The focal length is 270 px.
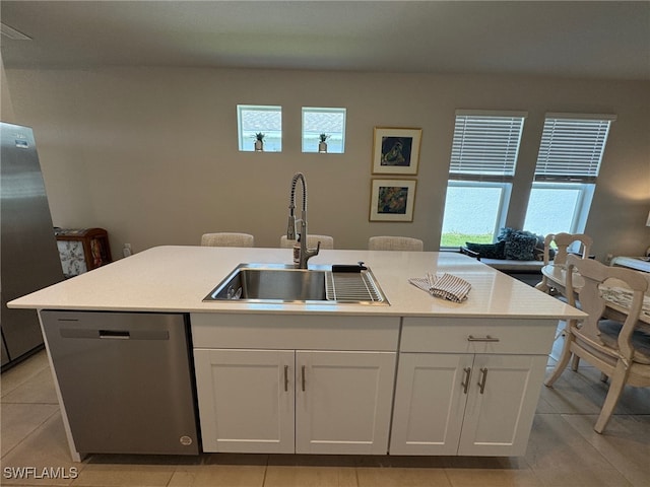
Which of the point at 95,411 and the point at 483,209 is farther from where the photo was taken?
the point at 483,209

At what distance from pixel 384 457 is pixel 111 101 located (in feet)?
14.1

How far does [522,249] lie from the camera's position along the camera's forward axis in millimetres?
3357

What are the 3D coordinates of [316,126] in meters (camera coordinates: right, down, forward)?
(-0.11, -1.44, 3.26)

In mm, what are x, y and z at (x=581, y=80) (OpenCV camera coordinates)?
(3011, -1914, 3131)

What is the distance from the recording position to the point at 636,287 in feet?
4.12

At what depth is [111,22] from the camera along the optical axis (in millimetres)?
2123

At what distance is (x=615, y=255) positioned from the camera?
3.59 meters

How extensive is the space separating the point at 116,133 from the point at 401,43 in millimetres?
3310

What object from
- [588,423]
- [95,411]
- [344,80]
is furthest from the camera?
[344,80]

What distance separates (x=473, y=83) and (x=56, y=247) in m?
4.52

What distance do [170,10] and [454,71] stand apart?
2816 mm

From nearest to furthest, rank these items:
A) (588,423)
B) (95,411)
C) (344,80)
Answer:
1. (95,411)
2. (588,423)
3. (344,80)

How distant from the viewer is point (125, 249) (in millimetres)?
3506

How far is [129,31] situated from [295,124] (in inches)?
64.5

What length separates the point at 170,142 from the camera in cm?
322

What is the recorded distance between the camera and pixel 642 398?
1860 millimetres

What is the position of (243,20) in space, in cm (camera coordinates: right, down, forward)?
(-63, -170, 204)

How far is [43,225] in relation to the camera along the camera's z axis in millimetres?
2113

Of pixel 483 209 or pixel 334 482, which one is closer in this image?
pixel 334 482

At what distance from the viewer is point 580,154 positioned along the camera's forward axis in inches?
132

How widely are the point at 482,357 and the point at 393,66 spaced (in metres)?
2.97

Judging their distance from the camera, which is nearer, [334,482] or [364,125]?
[334,482]
